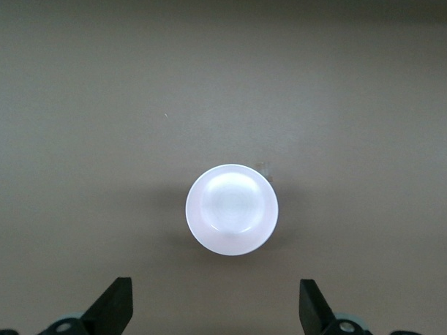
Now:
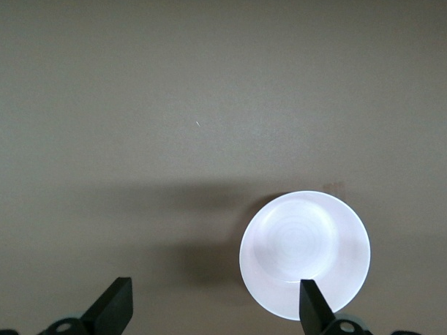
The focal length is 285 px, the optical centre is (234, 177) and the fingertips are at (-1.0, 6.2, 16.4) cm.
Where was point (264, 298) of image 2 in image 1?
[210, 244]
